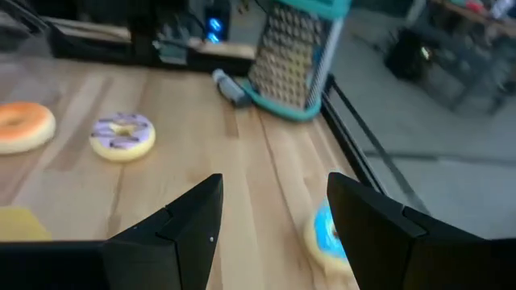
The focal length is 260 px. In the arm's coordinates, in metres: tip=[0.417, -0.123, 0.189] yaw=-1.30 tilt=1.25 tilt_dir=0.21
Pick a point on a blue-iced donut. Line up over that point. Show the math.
Blue-iced donut: pixel (325, 248)
Spot straight below the gripper: below the image
Offset right in the image ≈ 0.096 m
Offset up in the image ≈ 0.077 m
Image right, in the arm's axes = (cos(yaw), sin(yaw)) = (cos(-1.30), sin(-1.30)) = (0.267, -0.964)
Image up, in the arm's axes = (-sin(yaw), cos(yaw)) = (0.964, 0.267)
Move = offset right × image right + offset up × image up = 0.096 × (0.267, -0.964) + 0.077 × (0.964, 0.267) = (0.100, -0.072) m
New position = tip + move = (0.417, -0.123) + (0.100, -0.072) = (0.517, -0.195) m
Distance to move = √(0.100² + (-0.072)²) = 0.123 m
Lined up to begin with (within 0.02 m)? 0.123 ≥ 0.02, so no
